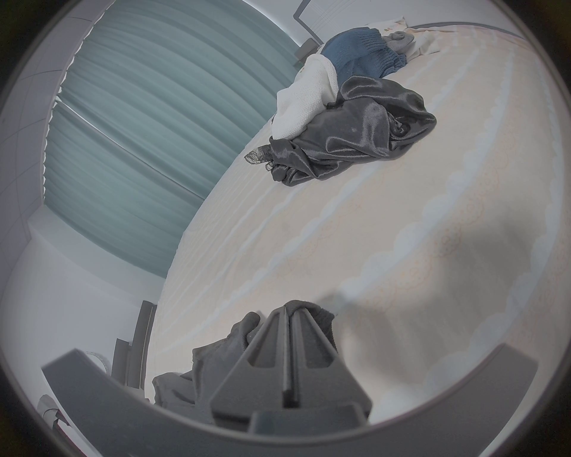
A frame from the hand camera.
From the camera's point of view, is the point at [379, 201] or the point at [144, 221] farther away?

the point at [144, 221]

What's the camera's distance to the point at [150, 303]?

around 162.9 cm

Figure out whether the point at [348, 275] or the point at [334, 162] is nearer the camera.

the point at [348, 275]

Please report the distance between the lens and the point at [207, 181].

around 140.0 cm

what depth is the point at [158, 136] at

around 101.2 cm

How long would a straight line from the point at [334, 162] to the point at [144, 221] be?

around 215.3 cm

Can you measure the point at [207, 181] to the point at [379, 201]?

around 160.7 cm

